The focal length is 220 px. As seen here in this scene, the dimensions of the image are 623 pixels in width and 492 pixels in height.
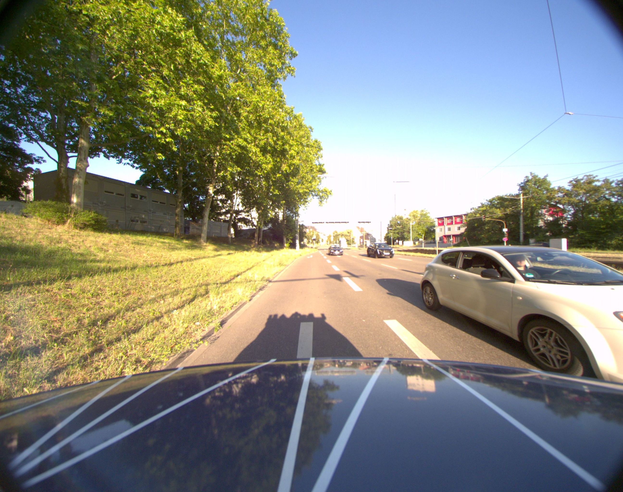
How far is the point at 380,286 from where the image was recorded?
857 cm

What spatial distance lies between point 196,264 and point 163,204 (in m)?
23.1

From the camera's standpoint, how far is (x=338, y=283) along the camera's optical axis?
953 cm

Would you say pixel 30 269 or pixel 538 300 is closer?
pixel 538 300

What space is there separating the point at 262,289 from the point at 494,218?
5846cm

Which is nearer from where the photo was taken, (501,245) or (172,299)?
(172,299)

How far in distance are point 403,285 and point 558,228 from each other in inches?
1932

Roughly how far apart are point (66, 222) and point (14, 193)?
55.8 ft

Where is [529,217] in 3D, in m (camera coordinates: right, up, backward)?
(43.89, 6.30, -44.35)

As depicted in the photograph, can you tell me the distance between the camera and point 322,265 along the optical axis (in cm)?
1737

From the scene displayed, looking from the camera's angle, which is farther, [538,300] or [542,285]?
[542,285]

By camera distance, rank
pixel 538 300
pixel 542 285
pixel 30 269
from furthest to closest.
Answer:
1. pixel 30 269
2. pixel 542 285
3. pixel 538 300

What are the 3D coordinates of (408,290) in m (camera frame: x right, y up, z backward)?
(3.39, -1.47, -7.70)

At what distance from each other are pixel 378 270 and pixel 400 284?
14.4ft

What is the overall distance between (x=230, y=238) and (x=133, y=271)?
2921 cm

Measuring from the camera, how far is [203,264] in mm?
12230

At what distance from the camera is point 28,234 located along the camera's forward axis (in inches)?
318

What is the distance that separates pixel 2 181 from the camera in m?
22.1

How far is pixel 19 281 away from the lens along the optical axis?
16.2ft

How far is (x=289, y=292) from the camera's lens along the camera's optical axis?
8.03 m

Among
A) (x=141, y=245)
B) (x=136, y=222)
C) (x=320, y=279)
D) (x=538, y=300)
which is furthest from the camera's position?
(x=136, y=222)

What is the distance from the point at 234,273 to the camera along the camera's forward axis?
11.7 m

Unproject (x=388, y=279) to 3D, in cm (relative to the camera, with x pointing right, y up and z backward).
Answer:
(347, -144, -996)
